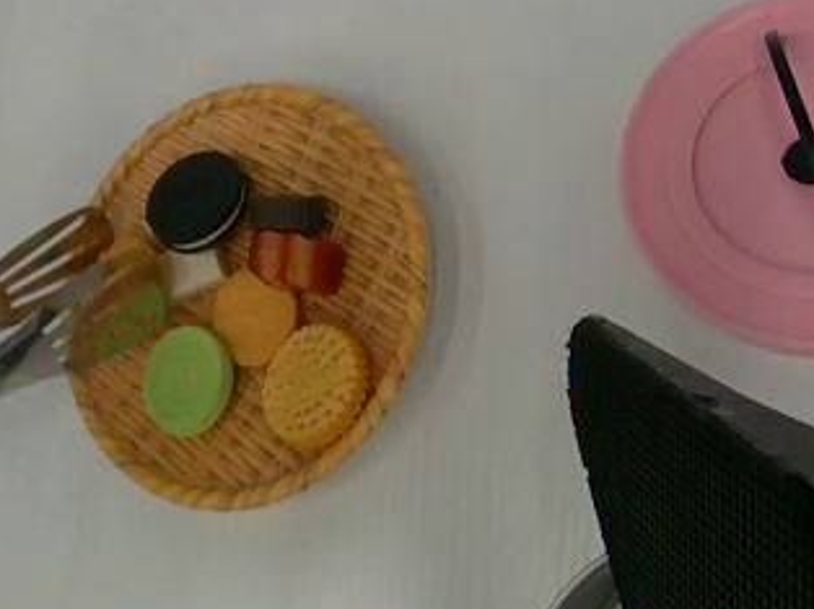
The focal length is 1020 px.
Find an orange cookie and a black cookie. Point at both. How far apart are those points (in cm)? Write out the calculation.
Orange cookie: at (255, 317), depth: about 41.9 cm
Black cookie: at (195, 200), depth: about 43.0 cm
Gap in the image plane: about 5.4 cm
Depth gap = 43.0 - 41.9 = 1.1 cm
Straight-line distance = sqrt(gap in the image plane^2 + depth gap^2) = sqrt(5.4^2 + 1.1^2) = 5.5 cm
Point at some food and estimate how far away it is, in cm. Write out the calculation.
Pixel: (294, 260)
Edges: (249, 254), (344, 270)
Size in the image = sqrt((344 - 249)^2 + (270 - 254)^2) = 96 px
Real size: about 3.8 cm
Depth = focal length * real size / size in the image = 1020 * 3.8 / 96 = 40.4 cm
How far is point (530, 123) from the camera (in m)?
0.396
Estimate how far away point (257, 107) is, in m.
0.441
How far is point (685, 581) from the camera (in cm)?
10.8
